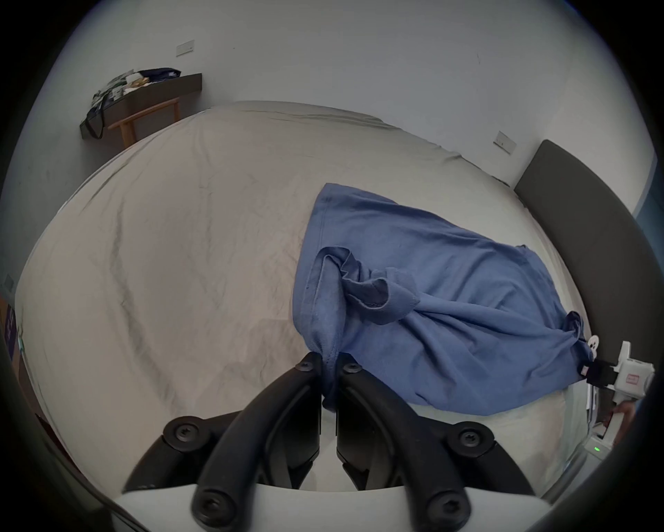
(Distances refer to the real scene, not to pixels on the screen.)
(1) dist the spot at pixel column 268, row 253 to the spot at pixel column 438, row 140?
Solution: about 123.9 centimetres
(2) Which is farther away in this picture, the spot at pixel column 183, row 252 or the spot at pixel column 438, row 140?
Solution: the spot at pixel column 438, row 140
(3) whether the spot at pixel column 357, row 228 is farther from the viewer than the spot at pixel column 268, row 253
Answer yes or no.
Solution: yes
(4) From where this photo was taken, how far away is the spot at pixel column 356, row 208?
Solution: about 29.5 centimetres
